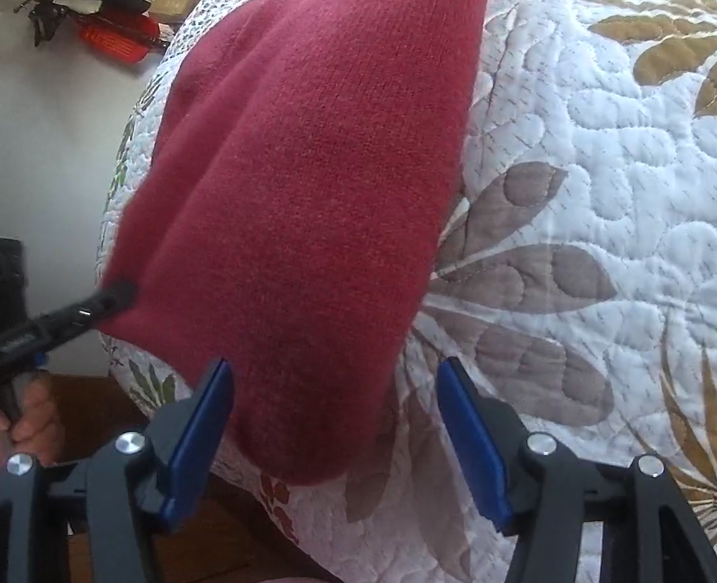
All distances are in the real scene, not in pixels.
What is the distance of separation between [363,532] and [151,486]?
0.154m

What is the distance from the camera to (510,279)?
145mm

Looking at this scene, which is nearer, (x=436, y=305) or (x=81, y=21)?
(x=436, y=305)

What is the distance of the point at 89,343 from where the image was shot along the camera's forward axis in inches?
82.47

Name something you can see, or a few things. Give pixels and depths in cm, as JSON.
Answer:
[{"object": "quilt", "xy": [660, 244], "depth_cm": 11.0}]

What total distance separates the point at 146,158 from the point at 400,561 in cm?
43.1

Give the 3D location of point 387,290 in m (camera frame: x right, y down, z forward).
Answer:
(0.010, 0.000, 0.134)

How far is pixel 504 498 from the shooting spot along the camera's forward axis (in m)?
0.070

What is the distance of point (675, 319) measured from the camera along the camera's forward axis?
10.5 centimetres

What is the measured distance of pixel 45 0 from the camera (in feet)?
3.685

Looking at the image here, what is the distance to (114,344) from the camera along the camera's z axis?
41.4 centimetres

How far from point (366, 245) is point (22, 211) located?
7.871ft

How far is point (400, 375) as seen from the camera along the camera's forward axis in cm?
17.4

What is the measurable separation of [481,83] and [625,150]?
0.252 ft

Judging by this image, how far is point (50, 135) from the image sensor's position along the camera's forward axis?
5.338ft

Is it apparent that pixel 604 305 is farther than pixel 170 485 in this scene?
Yes

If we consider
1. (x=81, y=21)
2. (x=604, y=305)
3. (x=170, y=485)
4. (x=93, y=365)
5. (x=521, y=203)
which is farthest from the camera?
(x=93, y=365)

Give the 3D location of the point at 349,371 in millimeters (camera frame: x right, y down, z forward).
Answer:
(-3, 27, 134)
